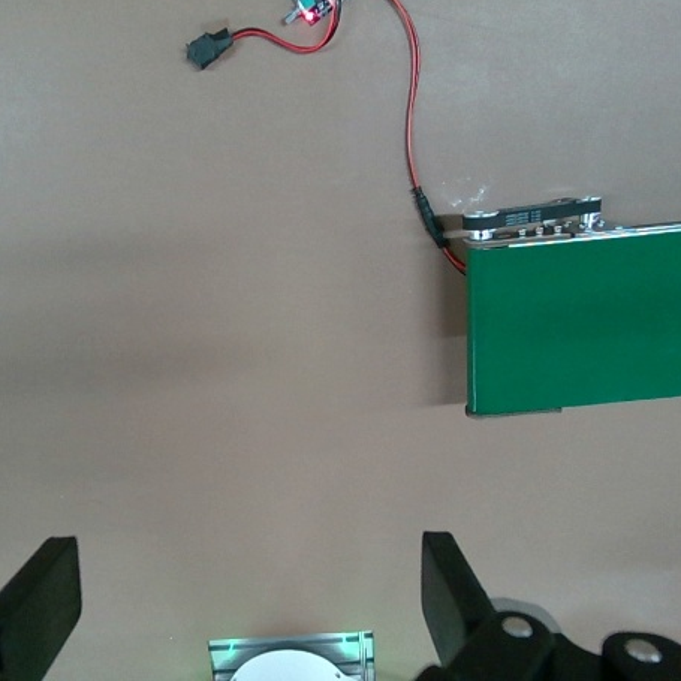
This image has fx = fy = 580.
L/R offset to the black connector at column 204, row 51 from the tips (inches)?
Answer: The lateral move that lines the hand up with the black connector at column 204, row 51 is 2.4 inches to the left.
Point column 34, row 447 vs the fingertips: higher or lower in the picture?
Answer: Point column 34, row 447 is higher in the picture.
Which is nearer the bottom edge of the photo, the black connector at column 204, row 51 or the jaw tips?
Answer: The jaw tips are closer to the bottom edge than the black connector at column 204, row 51.
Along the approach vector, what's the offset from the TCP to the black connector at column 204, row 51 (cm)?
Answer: The along-axis distance from the fingertips to the black connector at column 204, row 51 works out to 32.9 centimeters.
